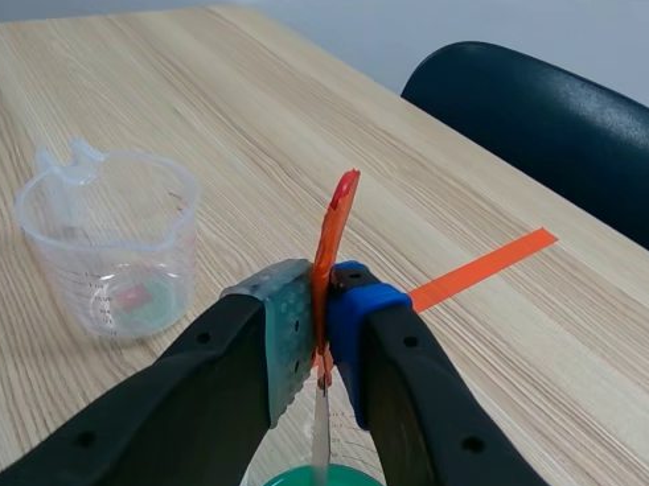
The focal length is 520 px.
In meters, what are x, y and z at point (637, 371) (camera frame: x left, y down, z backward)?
(-0.212, 0.087, -0.326)

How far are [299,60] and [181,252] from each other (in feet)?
1.539

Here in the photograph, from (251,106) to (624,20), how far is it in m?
0.657

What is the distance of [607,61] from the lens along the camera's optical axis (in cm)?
86.4

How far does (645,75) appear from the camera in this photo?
2.866ft

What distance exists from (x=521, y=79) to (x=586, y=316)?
31.3 centimetres

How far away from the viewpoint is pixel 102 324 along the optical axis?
31.5 cm

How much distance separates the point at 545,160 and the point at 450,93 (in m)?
0.143

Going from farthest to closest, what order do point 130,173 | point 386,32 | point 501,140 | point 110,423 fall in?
point 386,32
point 501,140
point 130,173
point 110,423

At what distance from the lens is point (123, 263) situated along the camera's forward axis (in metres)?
0.281

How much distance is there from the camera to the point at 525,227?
1.462 ft

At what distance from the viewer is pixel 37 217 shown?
301 millimetres

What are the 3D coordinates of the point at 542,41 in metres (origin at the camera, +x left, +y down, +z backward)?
(-0.367, -0.340, -0.853)

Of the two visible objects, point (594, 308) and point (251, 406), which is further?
point (594, 308)

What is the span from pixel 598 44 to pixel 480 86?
412 mm

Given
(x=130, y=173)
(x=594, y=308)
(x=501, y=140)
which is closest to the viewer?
(x=130, y=173)

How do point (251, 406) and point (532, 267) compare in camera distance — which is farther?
point (532, 267)

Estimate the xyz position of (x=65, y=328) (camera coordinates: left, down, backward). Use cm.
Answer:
(16.1, 5.4, -33.4)

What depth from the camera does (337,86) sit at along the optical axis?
0.645 m

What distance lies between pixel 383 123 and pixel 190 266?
32.8 cm

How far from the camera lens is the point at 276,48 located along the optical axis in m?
0.723

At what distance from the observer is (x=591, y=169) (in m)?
0.508

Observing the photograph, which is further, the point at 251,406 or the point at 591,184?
the point at 591,184
